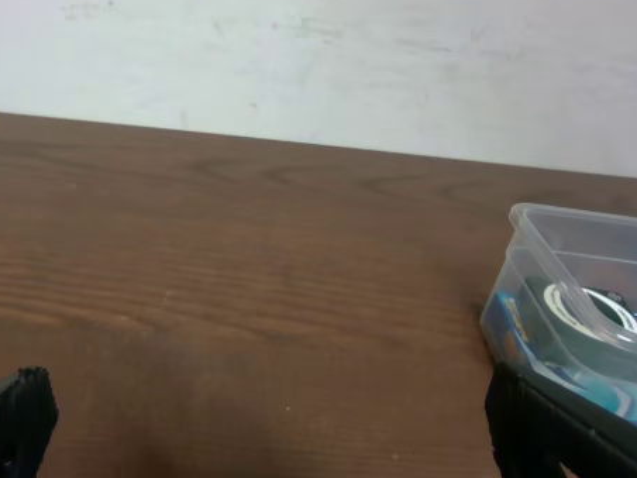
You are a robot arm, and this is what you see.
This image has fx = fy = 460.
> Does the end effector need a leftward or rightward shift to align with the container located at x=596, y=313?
right
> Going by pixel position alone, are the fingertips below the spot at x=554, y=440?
no
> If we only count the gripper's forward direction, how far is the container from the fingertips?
4.9 in
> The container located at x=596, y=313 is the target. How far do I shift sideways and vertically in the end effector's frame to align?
right 7.0 in / down 2.9 in
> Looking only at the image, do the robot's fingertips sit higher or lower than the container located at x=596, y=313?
lower
